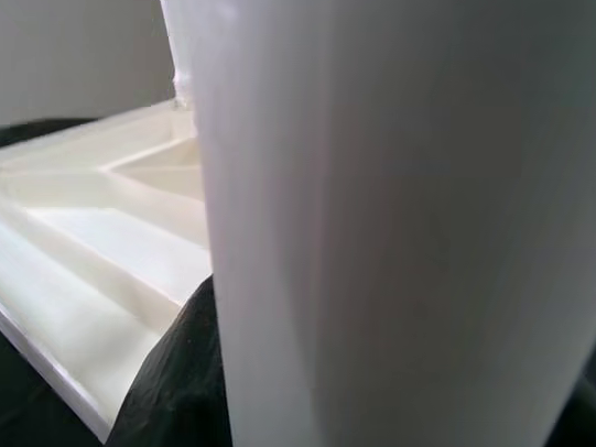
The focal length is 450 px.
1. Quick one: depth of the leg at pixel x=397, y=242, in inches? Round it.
That's 2 in.
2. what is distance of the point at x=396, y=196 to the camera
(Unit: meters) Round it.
The depth is 0.05 m.
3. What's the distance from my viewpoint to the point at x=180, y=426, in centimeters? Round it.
Somewhere near 6 cm.
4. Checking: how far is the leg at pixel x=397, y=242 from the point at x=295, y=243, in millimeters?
Best guess: 12 mm.
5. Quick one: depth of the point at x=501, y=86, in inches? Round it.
Close to 2 in.
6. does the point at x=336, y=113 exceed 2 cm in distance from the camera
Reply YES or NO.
YES
